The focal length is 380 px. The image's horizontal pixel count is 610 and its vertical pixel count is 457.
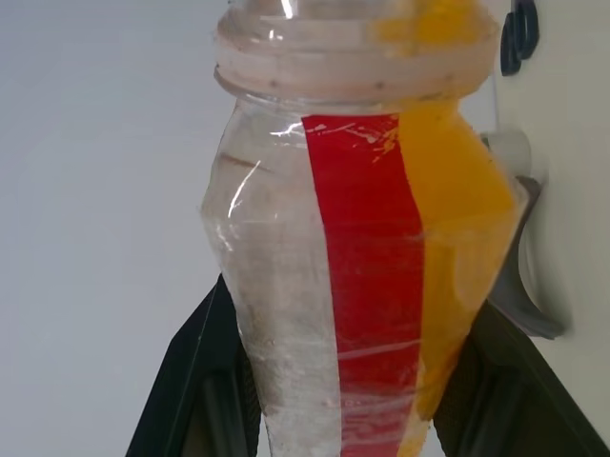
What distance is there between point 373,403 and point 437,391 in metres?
0.013

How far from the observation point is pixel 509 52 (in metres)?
0.492

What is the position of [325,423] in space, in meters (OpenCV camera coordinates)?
(0.004, 0.035, 0.069)

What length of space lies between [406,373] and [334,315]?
0.056 ft

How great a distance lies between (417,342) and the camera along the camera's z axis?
2.41 inches

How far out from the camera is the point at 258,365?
0.066 meters

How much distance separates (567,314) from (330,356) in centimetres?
43.1

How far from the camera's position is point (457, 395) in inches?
2.63

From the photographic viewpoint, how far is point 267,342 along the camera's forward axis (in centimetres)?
6.3

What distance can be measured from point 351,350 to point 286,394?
16 mm

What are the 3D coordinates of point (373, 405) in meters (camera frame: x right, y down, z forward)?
(0.012, 0.030, 0.065)

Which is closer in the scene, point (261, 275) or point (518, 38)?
point (261, 275)

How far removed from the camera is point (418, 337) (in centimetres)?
6.1

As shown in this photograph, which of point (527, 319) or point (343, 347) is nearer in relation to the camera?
point (343, 347)

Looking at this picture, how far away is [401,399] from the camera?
2.57 inches

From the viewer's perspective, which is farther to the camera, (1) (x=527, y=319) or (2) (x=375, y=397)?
(1) (x=527, y=319)

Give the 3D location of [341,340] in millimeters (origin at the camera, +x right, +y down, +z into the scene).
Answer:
(6, 17, 60)

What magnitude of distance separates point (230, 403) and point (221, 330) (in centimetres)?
1.2

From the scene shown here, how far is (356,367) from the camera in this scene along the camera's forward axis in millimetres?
62

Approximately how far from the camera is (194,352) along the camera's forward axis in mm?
61

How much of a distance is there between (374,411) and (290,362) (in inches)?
0.70
